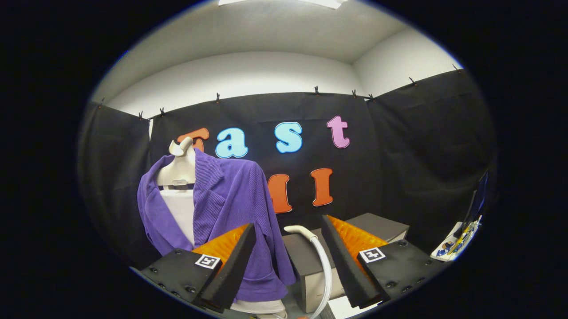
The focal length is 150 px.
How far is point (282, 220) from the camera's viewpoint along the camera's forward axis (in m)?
1.003

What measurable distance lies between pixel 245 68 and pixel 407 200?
96.89 inches

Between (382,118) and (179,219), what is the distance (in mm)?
1583

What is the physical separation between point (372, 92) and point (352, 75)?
0.499 m

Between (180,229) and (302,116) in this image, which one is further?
(302,116)

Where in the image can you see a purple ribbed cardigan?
[230,208]

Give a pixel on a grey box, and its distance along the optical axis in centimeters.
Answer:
[306,261], 40.7 centimeters

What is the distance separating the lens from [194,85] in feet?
4.230

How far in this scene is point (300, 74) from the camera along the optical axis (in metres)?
1.579

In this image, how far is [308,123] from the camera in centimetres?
105.2

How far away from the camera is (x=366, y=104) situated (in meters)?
1.187

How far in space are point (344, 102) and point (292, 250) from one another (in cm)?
133.8

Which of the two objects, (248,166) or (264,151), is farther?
(264,151)

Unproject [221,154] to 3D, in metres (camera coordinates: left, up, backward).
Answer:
(0.463, 0.089, -0.946)

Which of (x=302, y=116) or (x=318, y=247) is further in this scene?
(x=302, y=116)

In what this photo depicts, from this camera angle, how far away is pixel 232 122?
97.3cm

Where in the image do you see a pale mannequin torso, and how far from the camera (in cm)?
(179, 170), 31.3 cm

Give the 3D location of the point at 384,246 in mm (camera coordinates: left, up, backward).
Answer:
(-67, -63, -67)

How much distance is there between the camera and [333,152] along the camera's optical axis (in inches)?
42.12

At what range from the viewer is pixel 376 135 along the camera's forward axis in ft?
3.837

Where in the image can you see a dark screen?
[477,204]
